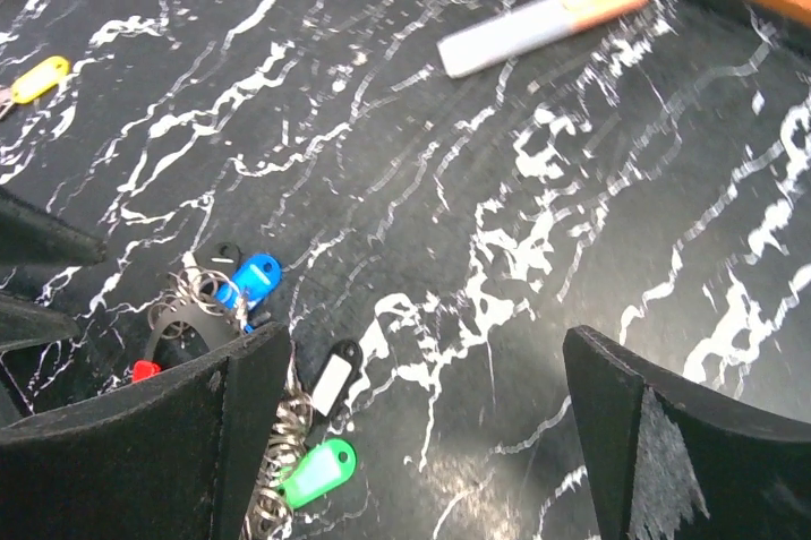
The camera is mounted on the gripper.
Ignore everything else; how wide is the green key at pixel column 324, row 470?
The estimated width of the green key at pixel column 324, row 470 is 0.022 metres.
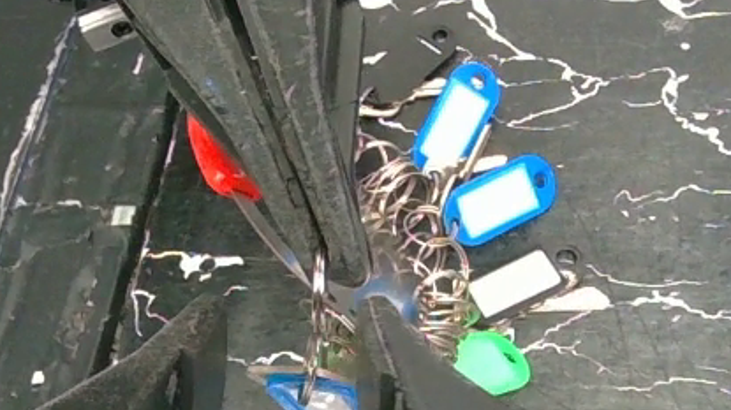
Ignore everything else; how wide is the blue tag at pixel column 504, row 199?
The estimated width of the blue tag at pixel column 504, row 199 is 0.021 metres.
